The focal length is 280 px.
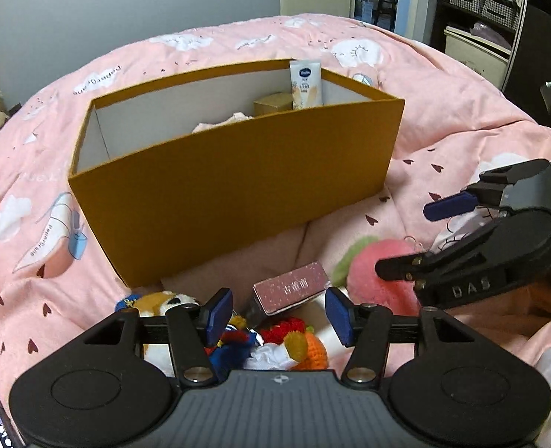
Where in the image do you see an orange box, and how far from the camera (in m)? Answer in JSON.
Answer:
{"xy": [234, 187], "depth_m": 0.202}

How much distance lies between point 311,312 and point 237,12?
7.557 feet

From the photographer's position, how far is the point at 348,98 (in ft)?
0.99

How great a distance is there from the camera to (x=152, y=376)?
2.15 inches

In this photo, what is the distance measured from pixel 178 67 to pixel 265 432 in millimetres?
755

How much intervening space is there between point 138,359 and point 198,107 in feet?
1.15

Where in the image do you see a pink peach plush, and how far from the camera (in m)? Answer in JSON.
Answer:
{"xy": [363, 276], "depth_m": 0.213}

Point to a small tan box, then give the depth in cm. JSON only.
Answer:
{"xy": [272, 103], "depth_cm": 35.1}

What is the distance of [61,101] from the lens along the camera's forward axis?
21.86 inches

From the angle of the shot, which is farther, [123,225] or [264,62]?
[264,62]

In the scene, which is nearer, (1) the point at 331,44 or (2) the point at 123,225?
(2) the point at 123,225

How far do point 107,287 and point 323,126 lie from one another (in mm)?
230

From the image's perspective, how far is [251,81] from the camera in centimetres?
35.6

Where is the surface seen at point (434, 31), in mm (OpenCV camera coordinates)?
(1222, -1502, 1486)

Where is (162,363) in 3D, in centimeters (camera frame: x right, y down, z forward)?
(-6.5, 7.8, 13.3)

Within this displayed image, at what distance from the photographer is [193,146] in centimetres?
16.4

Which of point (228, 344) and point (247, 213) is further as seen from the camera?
point (247, 213)

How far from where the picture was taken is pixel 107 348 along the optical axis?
62mm

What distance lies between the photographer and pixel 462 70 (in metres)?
0.56

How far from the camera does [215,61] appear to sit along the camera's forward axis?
507 millimetres

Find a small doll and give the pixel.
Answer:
[160, 303]

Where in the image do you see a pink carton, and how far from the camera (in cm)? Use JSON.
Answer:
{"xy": [292, 287], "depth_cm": 19.2}

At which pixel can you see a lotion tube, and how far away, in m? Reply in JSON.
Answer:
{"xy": [306, 84], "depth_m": 0.327}
